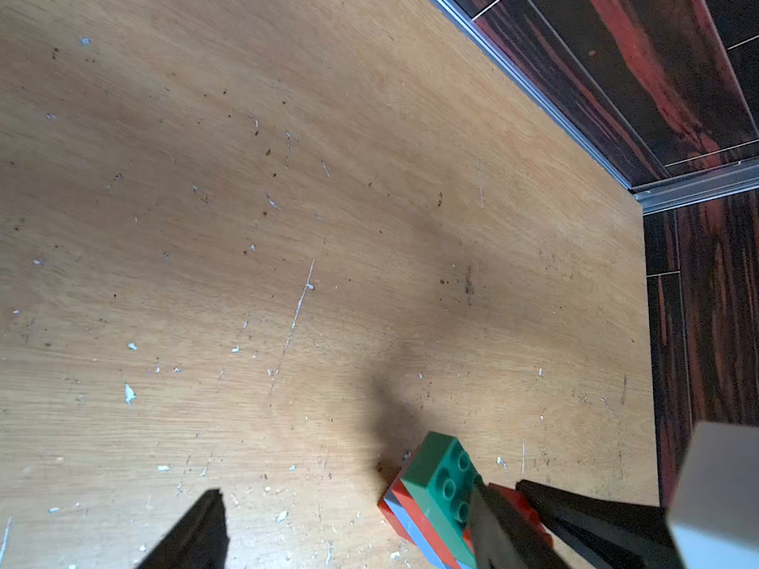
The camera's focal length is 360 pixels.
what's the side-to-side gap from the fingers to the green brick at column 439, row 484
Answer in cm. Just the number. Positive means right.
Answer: 4.8
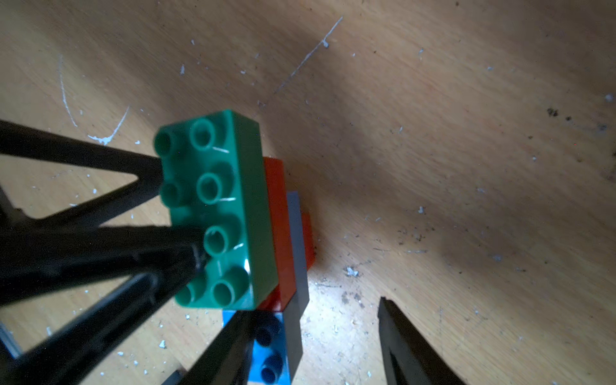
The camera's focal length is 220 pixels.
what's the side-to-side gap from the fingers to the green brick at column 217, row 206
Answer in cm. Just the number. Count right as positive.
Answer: -3.2
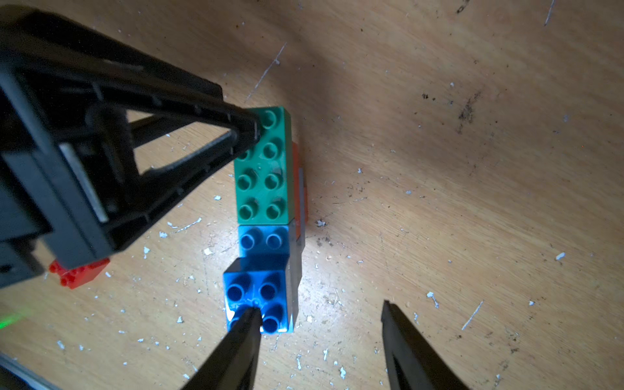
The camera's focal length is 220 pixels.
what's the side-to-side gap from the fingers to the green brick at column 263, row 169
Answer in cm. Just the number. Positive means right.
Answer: -3.0
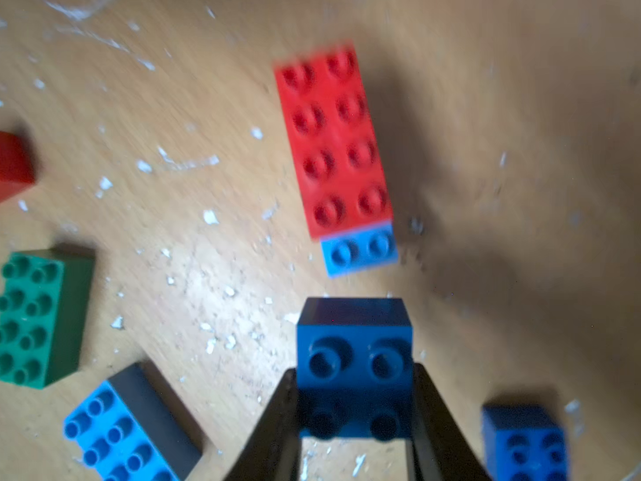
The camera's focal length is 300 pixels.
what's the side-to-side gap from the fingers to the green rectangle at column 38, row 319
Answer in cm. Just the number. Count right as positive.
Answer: -16.4
